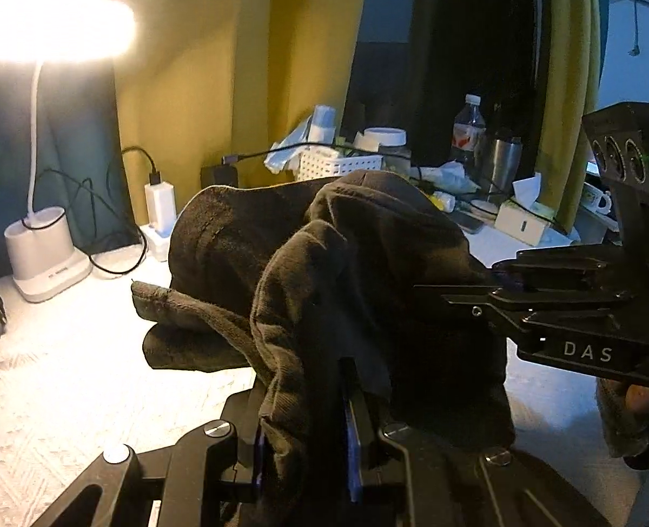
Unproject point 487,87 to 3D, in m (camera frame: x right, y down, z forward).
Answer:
(0.530, -0.575, 0.878)

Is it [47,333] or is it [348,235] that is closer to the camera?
[348,235]

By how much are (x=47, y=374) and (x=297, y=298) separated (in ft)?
0.859

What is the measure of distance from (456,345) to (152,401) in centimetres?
21.0

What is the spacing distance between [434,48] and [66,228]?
111.1 cm

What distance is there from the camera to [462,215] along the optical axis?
0.562 meters

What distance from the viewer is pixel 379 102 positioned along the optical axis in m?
0.849

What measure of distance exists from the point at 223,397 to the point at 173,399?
0.038 m

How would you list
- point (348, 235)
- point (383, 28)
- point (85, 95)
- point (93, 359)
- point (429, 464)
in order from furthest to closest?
point (383, 28) > point (85, 95) > point (93, 359) > point (348, 235) > point (429, 464)

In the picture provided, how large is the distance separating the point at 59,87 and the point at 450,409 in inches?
18.41

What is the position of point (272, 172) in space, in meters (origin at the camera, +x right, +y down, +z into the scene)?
(-0.073, -0.131, 0.460)

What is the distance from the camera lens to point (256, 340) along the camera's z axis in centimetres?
9.9

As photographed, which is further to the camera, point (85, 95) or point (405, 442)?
point (85, 95)

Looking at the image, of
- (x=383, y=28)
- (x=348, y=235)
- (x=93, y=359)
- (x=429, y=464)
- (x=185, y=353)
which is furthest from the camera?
(x=383, y=28)

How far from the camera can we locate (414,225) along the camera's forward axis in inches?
6.03

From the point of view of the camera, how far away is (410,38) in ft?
2.908

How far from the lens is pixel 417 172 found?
521 mm

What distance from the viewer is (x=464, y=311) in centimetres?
14.7

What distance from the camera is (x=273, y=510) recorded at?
71 millimetres

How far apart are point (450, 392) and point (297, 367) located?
0.112 meters

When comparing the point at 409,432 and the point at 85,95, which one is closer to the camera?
the point at 409,432

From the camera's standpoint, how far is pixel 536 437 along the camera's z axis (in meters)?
0.206

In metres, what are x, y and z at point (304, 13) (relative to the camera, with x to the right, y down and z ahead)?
(-0.021, -0.340, 0.356)
